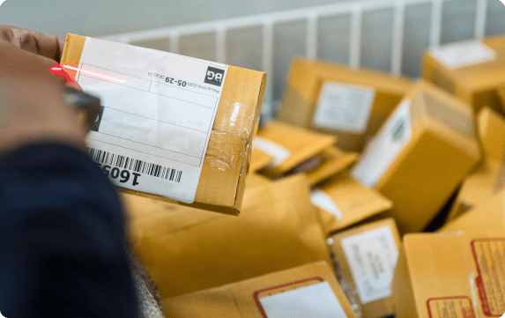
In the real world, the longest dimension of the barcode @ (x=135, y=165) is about 75 mm.
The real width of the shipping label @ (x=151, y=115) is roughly 116 mm.
